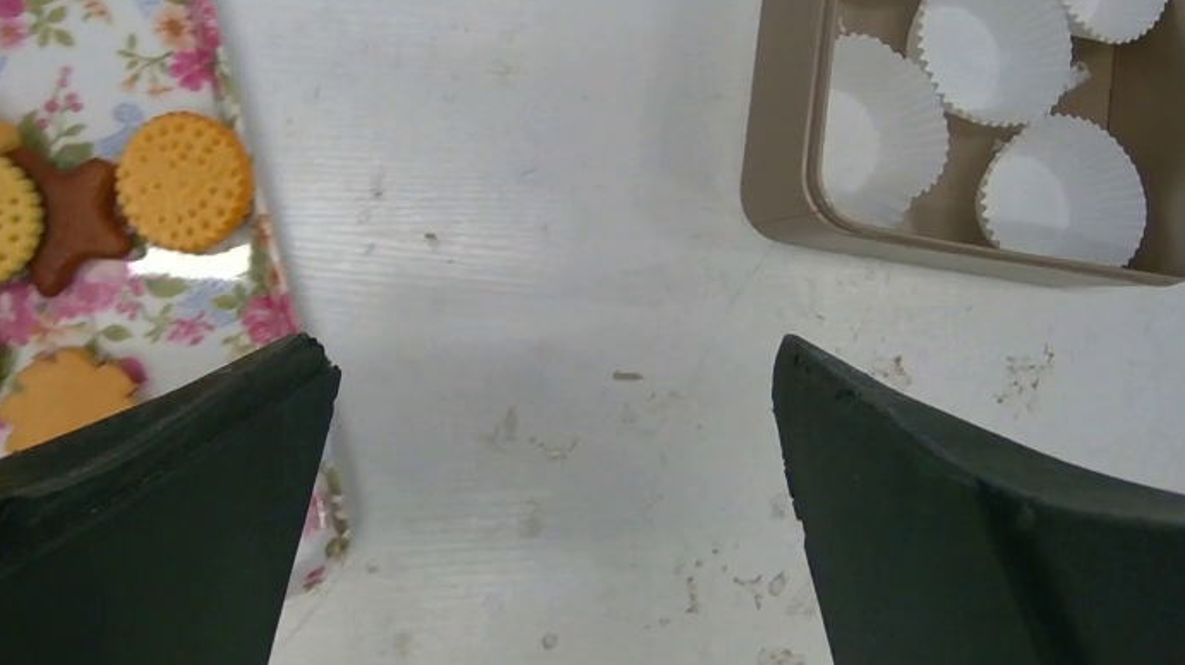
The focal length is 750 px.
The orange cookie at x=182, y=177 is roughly 1.9 inches across.
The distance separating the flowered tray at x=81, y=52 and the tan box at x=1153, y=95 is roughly 17.6 inches.
